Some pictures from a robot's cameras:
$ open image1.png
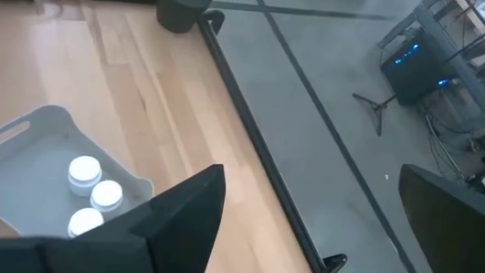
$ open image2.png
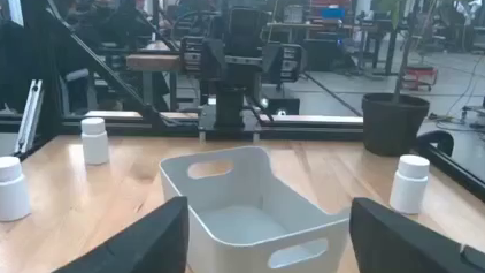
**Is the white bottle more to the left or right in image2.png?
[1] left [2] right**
2

